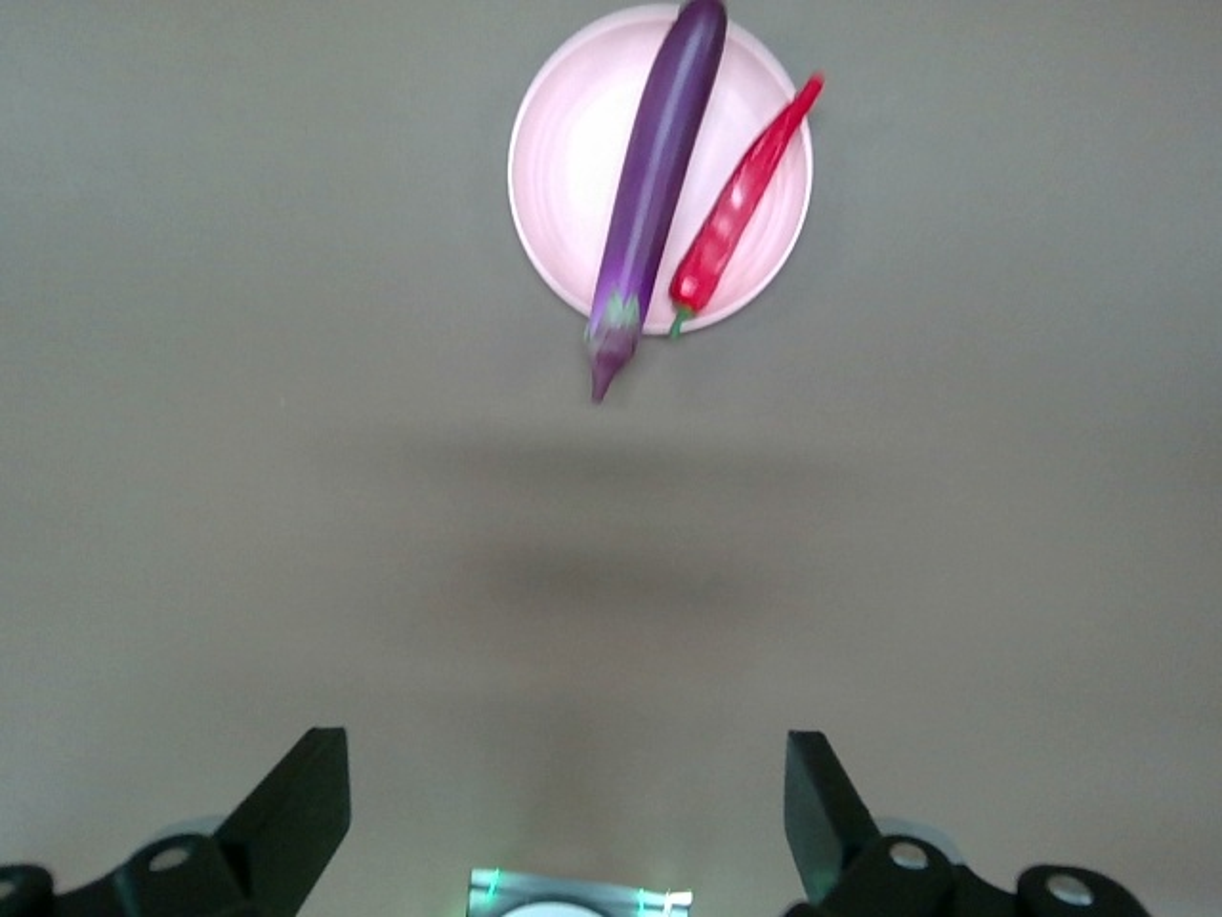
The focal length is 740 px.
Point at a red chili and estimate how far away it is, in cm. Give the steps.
Position in the image: (697, 276)
Opposite edges: (674, 320), (790, 101)
Apparent size = sqrt((790 - 674)**2 + (320 - 101)**2) = 248 px
Real size ~ 15.4 cm
Distance = focal length * real size / apparent size = 740 * 15.4 / 248 = 46.0 cm
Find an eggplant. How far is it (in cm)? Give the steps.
Position in the image: (676, 94)
Opposite edges: (617, 189), (674, 206)
Apparent size = sqrt((674 - 617)**2 + (206 - 189)**2) = 59 px
Real size ~ 3.7 cm
Distance = focal length * real size / apparent size = 740 * 3.7 / 59 = 46.4 cm
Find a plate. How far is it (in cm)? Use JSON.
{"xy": [579, 106], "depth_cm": 49.3}
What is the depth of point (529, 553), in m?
0.573
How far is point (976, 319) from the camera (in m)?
0.514
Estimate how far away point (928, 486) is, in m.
0.543
